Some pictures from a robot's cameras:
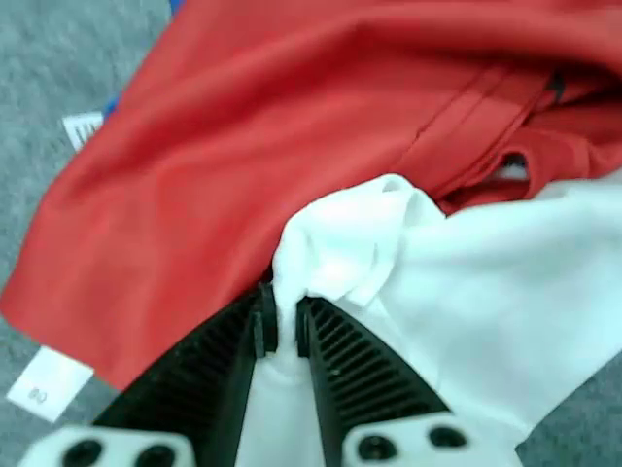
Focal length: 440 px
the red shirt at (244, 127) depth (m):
0.149
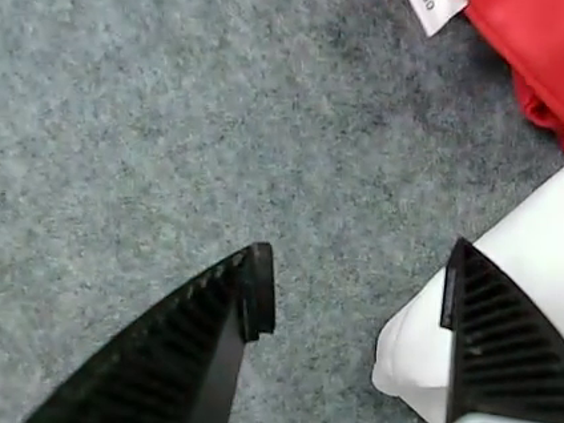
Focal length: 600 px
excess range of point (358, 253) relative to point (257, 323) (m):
0.105
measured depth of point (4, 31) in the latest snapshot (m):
0.243
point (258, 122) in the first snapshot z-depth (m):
0.148
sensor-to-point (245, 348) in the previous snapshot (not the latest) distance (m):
0.108
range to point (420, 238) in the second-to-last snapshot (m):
0.139
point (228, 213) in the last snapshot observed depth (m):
0.234
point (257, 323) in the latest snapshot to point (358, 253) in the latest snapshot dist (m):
0.110
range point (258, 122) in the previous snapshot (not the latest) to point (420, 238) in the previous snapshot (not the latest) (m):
0.065
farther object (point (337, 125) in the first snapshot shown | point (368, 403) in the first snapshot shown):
point (337, 125) in the first snapshot shown
